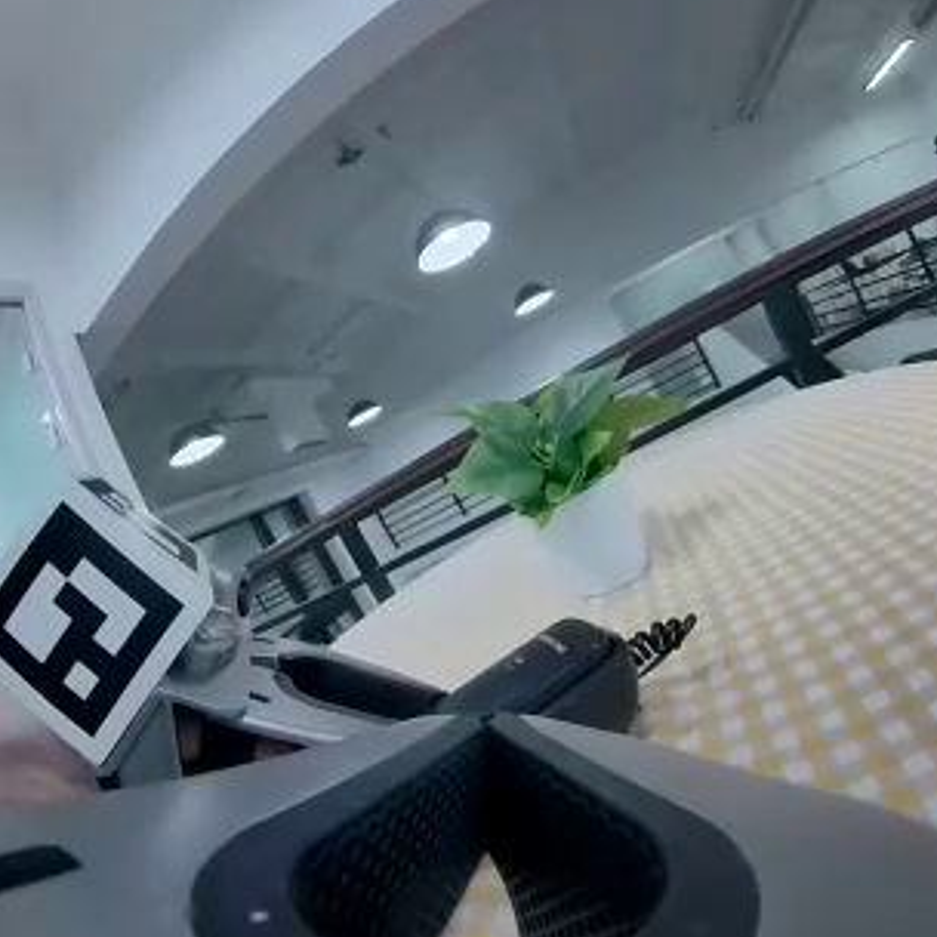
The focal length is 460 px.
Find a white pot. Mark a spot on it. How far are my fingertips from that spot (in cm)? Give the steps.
Where the fingertips would meet: pixel (458, 707), depth ~ 10.7 cm
White pot: pixel (596, 544), depth ~ 38.1 cm
Ahead = object depth - fingertip depth = 38.1 - 10.7 = 27.4 cm
Right of the fingertips ~ 9.8 cm
Down from the fingertips ~ -0.7 cm
Straight-line distance = sqrt(ahead**2 + right**2 + down**2) = sqrt(27.4**2 + 9.8**2 + (-0.7)**2) = 29.1 cm
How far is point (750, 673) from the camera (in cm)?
21.4
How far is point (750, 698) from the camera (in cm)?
19.8
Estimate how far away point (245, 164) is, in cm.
123.0
